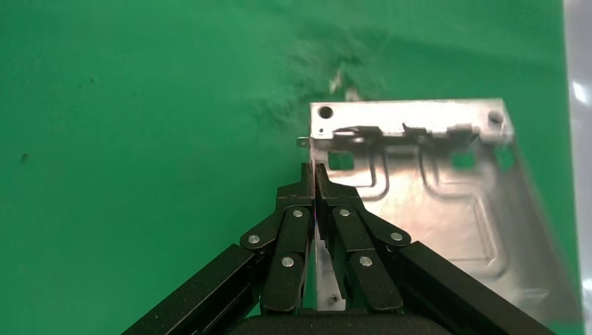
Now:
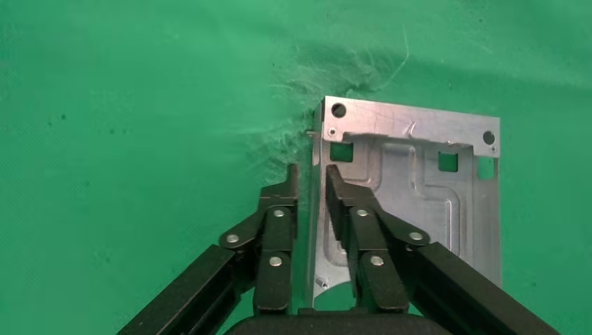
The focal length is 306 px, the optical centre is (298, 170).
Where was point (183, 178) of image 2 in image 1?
[198, 136]
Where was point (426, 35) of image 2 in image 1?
[408, 14]
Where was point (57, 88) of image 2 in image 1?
[85, 57]
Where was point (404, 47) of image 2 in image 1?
[389, 25]
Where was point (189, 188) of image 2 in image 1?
[204, 146]
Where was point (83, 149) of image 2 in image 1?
[109, 110]
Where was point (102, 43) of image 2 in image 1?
[123, 18]
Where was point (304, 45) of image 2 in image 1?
[301, 22]
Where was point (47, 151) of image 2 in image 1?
[78, 112]
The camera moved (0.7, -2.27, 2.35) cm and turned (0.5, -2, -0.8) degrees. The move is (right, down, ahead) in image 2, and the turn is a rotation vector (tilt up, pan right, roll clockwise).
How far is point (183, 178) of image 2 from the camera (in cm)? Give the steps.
Match in image 1: (198, 136)
Lens distortion: small
With the camera's turn undone = (198, 136) rotated by (-0.5, 2, 0.8) degrees = (210, 138)
Shift in y = 138 − 178 = -40 px
Pixels from centre = 138 − 170 = -32 px
Depth = (focal length × move down − pixels from centre × move ahead) ÷ shift = (306 × (-2.27) − (-32) × 2.35) ÷ (-40) = (-694.62 − (-75.2)) ÷ (-40) = -619.42 ÷ (-40) = 15.5 cm
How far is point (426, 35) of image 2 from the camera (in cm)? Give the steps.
Match in image 1: (408, 14)
Lens distortion: small
With the camera's turn undone = (408, 14) rotated by (-0.5, 2, 0.8) degrees = (422, 17)
Shift in y = 17 − 35 = -18 px
Pixels from centre = 17 − 170 = -153 px
Depth = (focal length × move down − pixels from centre × move ahead) ÷ shift = (306 × (-2.27) − (-153) × 2.35) ÷ (-18) = (-694.62 − (-359.55)) ÷ (-18) = -335.07 ÷ (-18) = 18.6 cm
